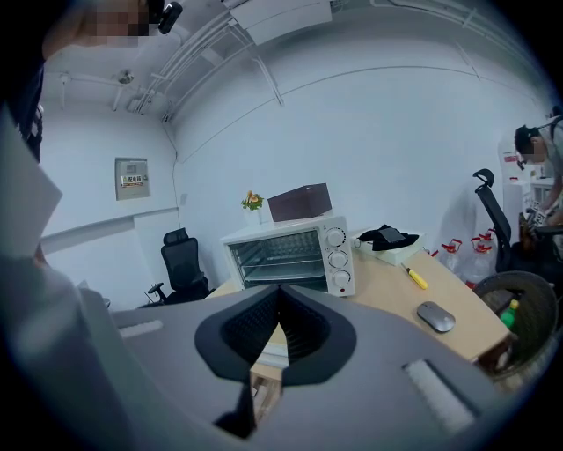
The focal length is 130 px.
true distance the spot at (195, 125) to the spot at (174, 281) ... 6.6 ft
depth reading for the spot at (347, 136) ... 3.0 ft
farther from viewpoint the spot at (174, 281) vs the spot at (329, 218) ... the spot at (174, 281)
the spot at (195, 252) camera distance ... 4.5 ft
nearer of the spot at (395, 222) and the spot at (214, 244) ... the spot at (395, 222)
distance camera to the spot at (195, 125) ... 4.6 ft
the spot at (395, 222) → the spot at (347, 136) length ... 2.6 ft
